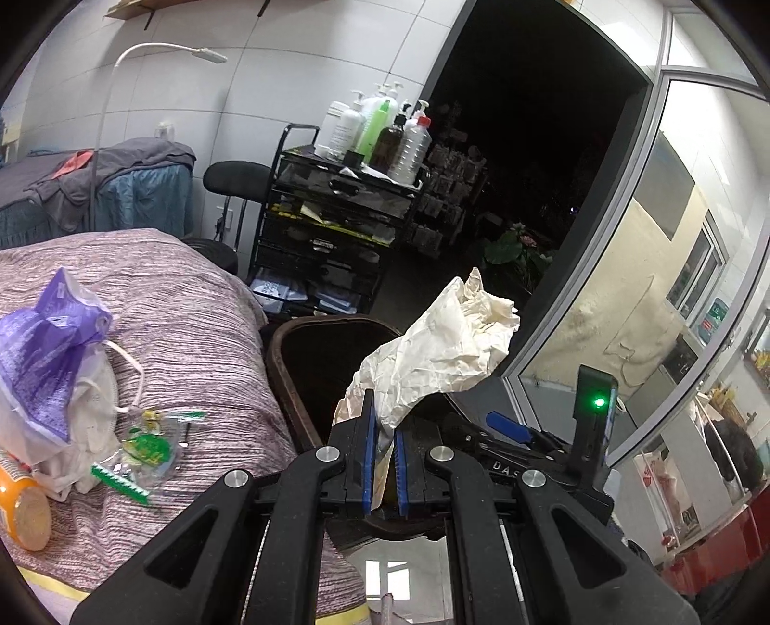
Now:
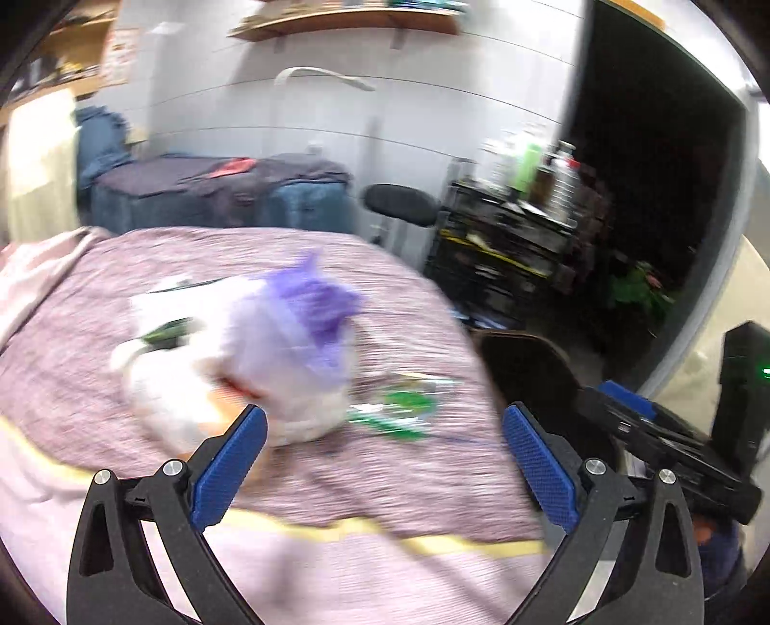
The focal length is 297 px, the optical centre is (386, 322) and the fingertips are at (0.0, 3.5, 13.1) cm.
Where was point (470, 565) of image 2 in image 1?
out of view
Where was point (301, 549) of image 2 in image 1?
out of view
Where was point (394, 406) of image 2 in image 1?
[133, 455]
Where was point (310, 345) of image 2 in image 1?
[19, 406]
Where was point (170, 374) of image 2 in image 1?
out of view
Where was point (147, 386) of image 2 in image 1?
out of view
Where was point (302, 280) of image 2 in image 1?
[25, 320]
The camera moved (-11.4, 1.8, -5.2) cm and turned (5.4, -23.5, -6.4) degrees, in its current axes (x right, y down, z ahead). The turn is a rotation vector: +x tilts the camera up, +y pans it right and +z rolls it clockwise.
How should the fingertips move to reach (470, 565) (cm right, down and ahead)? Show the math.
In image 1: out of view, so can't triangulate
Depth ≈ 11.4 cm
Right of the camera ≈ 4.5 cm
Down from the camera ≈ 13.0 cm
Offset = (right, down, depth) − fingertips = (4.5, 13.0, 11.4) − (0.0, 3.5, 13.1) = (4.5, 9.5, -1.7) cm
Would the fingertips close on that exact spot? no
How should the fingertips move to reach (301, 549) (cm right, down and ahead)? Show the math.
In image 1: out of view, so can't triangulate
Depth ≈ 12.2 cm
Right of the camera ≈ -4.6 cm
Down from the camera ≈ 12.4 cm
Offset = (right, down, depth) − fingertips = (-4.6, 12.4, 12.2) − (0.0, 3.5, 13.1) = (-4.6, 8.9, -0.9) cm
Would the fingertips close on that exact spot? no
